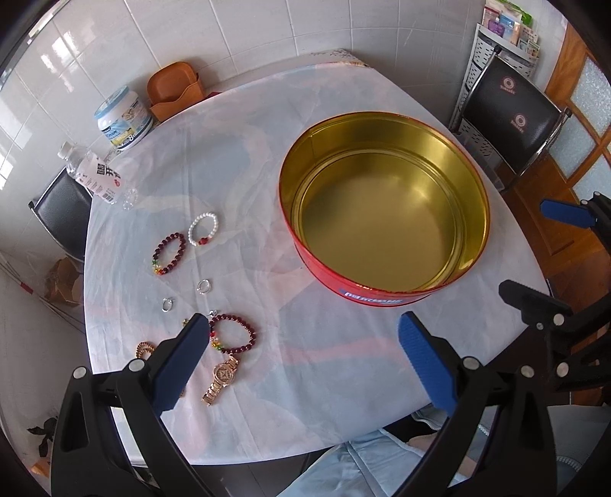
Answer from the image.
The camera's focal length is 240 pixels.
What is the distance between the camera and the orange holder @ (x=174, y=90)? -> About 0.469 m.
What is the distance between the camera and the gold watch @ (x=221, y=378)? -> About 0.261 m.
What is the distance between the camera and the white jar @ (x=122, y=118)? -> About 0.390 m.
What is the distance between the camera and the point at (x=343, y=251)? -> About 0.307 m.
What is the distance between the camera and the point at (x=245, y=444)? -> About 0.229 m.
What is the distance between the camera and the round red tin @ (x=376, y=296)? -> About 0.219 m.
